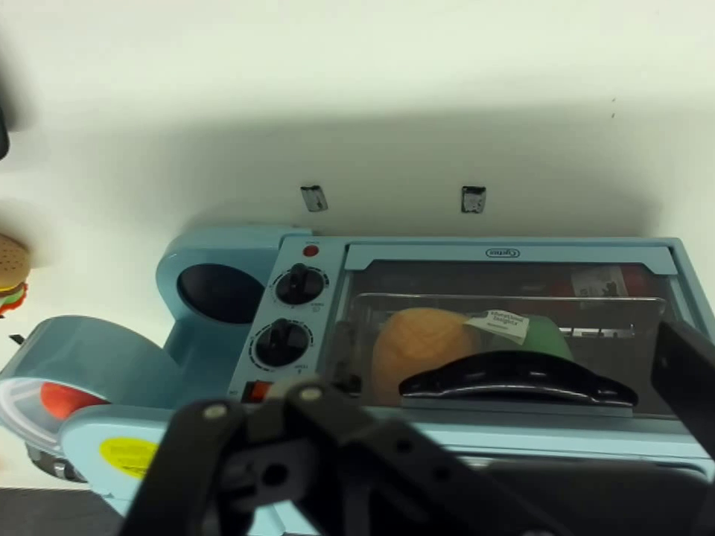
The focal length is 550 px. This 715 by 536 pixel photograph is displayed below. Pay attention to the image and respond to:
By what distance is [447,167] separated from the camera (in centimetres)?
42.8

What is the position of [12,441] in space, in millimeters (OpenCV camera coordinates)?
(-567, 288, 951)

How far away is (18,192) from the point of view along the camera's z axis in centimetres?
52.4

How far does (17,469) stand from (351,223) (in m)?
0.915

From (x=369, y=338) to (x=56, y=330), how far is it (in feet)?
0.713

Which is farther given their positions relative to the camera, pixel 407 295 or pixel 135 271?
pixel 135 271

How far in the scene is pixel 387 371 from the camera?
35.9 cm

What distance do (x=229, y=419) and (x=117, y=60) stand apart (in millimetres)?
382

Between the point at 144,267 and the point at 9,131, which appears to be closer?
the point at 9,131

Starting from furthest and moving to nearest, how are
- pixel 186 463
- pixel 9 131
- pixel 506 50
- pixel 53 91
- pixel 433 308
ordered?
pixel 9 131
pixel 53 91
pixel 433 308
pixel 506 50
pixel 186 463

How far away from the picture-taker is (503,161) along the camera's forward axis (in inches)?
16.41

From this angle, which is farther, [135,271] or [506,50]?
[135,271]

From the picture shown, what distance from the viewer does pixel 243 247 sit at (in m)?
0.470

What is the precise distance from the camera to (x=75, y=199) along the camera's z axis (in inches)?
20.45

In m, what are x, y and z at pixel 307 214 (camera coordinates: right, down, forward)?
(-0.043, -0.048, 0.487)

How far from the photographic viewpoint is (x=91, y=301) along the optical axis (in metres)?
0.632

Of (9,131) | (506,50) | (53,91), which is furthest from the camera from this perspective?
(9,131)

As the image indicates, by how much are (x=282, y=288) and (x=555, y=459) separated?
22.7cm

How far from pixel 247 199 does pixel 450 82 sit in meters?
0.205

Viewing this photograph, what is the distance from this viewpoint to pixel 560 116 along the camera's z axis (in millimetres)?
382

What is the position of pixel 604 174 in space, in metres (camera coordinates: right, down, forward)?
(0.191, -0.073, 0.410)

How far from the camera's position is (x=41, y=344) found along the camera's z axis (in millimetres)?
390

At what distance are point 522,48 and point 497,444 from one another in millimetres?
252
